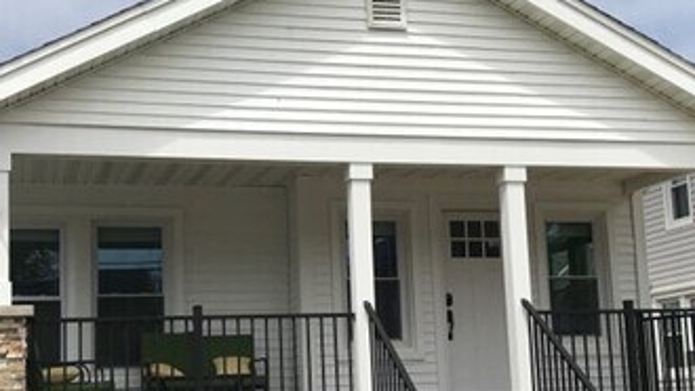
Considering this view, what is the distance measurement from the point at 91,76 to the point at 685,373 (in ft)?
20.9

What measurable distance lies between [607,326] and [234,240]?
3959 mm

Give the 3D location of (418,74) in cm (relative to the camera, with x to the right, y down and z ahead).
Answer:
(64, -109, 939)

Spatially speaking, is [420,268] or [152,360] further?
[420,268]

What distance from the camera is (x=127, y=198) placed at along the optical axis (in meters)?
10.4

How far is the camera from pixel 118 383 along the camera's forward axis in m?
10.0

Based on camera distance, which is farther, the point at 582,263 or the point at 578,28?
the point at 582,263

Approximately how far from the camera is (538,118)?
9.65 meters

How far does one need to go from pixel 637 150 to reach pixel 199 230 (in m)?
4.41

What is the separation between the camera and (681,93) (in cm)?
984

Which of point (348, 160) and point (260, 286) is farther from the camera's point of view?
point (260, 286)

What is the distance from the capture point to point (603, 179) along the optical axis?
451 inches

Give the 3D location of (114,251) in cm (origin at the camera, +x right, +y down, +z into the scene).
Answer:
(-237, 57, 1038)

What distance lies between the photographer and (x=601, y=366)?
10.7m

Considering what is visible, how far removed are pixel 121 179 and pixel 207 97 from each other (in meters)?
1.94

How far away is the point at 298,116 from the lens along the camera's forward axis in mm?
8978

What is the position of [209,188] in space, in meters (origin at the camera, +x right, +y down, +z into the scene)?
(-1.44, -0.08, 10.67)

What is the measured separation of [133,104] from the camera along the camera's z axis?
8593 mm

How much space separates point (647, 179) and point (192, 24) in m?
5.24

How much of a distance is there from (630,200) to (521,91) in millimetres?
2676

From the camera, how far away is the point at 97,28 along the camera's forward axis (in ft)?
27.1
